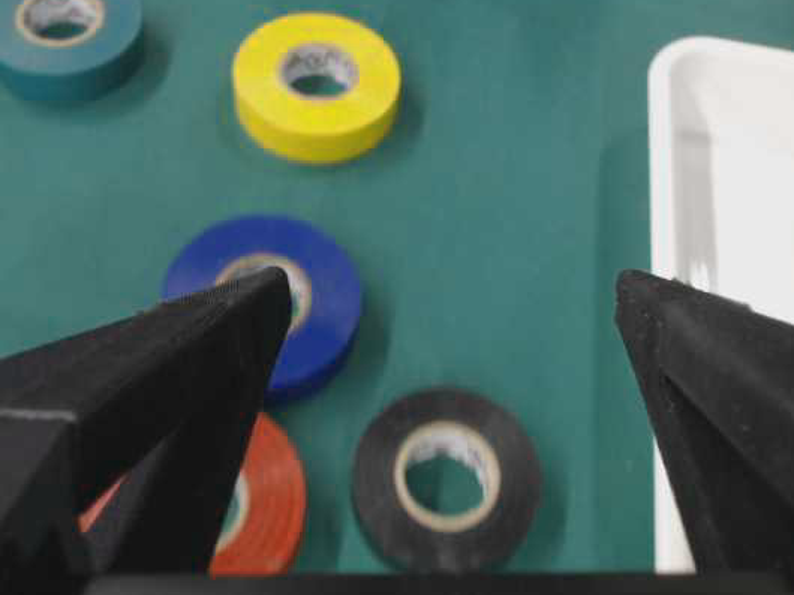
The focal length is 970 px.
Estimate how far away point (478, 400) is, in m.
0.349
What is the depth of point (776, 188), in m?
0.453
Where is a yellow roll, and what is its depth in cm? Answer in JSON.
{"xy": [304, 128], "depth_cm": 40.7}
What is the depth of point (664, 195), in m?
0.387
